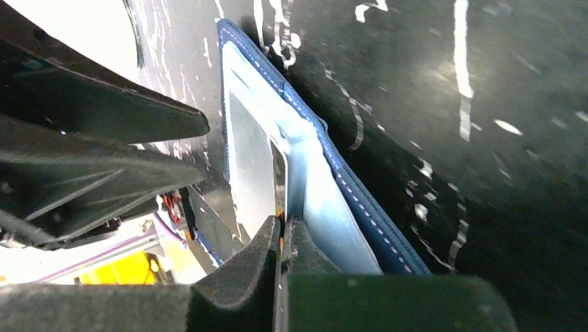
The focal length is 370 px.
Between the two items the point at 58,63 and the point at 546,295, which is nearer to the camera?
the point at 546,295

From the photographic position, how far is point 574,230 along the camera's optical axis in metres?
0.069

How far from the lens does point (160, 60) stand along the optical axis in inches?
11.81

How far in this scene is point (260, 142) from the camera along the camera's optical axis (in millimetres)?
150

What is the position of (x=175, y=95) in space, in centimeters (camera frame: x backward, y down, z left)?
(-29.5, -5.6, 9.5)

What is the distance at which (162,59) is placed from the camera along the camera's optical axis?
292 millimetres

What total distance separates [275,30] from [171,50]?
14.9 cm

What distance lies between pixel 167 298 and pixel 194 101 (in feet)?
0.771

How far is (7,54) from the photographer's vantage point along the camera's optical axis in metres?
0.157

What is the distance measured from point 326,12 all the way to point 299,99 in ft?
0.098

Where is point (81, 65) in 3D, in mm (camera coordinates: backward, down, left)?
(-171, -46, 98)

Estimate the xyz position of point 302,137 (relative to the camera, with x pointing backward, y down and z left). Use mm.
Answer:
(-123, -10, -3)

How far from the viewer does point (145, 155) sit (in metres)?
0.163

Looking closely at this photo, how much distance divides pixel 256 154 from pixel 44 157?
0.264ft

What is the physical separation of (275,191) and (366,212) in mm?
56

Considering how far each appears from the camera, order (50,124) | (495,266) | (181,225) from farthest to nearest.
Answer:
1. (181,225)
2. (50,124)
3. (495,266)

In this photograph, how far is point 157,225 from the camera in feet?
2.391

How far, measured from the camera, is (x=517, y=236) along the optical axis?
79 millimetres

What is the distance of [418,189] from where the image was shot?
3.97 inches

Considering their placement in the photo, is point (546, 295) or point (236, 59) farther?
point (236, 59)

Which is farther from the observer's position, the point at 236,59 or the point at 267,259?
the point at 236,59

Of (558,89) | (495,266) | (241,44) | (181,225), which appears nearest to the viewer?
(558,89)

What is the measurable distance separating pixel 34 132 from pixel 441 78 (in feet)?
0.479
